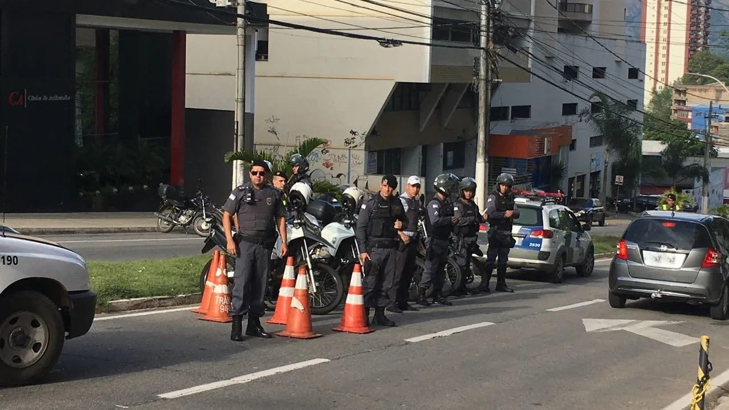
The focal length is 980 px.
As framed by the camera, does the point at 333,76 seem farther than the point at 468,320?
Yes

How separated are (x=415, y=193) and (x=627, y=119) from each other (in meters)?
56.3

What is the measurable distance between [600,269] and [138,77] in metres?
17.3

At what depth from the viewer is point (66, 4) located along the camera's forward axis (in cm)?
2661

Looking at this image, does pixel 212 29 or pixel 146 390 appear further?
pixel 212 29

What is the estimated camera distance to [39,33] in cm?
2614

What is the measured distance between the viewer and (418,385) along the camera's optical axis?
8820 mm

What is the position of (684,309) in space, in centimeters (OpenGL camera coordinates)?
(511, -167, -1572)

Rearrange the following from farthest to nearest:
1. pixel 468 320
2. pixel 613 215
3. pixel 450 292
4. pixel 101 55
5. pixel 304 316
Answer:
1. pixel 613 215
2. pixel 101 55
3. pixel 450 292
4. pixel 468 320
5. pixel 304 316

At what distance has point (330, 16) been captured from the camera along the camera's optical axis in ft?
136

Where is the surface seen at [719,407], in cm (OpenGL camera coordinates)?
(323, -184, -898)

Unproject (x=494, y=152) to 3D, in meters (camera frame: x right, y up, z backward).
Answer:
(7.42, 2.99, -56.12)

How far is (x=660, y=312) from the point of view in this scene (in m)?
15.2

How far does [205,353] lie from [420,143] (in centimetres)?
3762

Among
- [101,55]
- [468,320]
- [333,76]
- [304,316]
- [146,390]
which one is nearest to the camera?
[146,390]

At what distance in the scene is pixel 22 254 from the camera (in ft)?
25.7

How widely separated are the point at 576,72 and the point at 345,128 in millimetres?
33662

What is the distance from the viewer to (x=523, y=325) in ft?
42.1

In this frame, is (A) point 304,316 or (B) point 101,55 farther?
(B) point 101,55

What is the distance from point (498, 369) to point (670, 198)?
504 inches

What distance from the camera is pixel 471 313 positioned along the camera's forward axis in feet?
44.4

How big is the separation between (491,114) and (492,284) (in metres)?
40.4

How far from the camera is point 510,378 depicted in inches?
372
